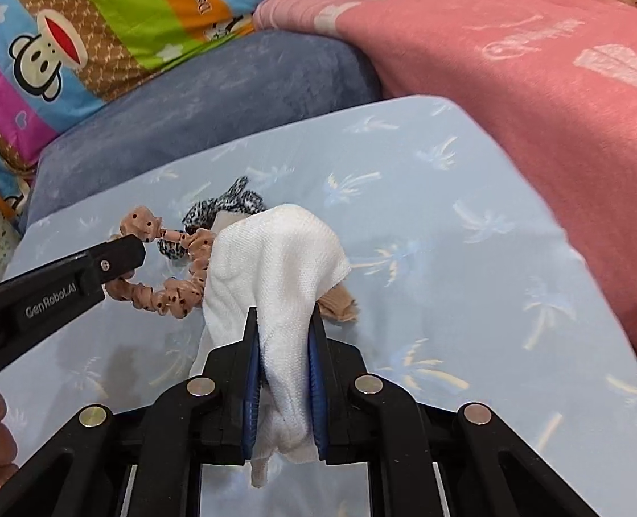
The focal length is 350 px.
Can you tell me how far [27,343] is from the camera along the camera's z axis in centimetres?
7.5

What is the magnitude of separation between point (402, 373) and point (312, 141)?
10.29 inches

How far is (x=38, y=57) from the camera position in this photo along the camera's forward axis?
1.685ft

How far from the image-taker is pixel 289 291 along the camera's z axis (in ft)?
0.37

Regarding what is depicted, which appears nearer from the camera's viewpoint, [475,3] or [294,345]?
[294,345]

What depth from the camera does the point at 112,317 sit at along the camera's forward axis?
0.904ft

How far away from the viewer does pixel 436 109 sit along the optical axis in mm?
356

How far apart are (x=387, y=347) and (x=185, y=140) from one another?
0.48 meters

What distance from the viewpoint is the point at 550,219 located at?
0.776 ft

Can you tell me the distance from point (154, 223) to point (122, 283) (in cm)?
4.3

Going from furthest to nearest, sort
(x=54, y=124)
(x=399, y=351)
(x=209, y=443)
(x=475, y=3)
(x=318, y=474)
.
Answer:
1. (x=54, y=124)
2. (x=475, y=3)
3. (x=399, y=351)
4. (x=318, y=474)
5. (x=209, y=443)

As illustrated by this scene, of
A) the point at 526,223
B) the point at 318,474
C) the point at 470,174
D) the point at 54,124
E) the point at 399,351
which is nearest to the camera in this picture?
the point at 318,474

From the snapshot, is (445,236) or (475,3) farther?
(475,3)

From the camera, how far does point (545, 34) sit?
0.34 m

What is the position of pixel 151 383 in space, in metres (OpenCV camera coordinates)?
(-0.120, 0.094, 0.228)

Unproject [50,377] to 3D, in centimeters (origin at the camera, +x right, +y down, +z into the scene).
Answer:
(-24.5, 11.8, 24.6)

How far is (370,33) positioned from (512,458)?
612mm

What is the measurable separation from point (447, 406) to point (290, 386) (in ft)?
0.40

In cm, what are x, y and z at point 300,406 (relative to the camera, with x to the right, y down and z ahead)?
(-0.5, 4.5, 10.1)

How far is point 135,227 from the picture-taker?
0.19 meters

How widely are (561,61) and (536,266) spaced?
0.27m

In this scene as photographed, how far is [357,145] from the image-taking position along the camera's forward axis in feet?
1.12

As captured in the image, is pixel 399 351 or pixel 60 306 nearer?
pixel 60 306
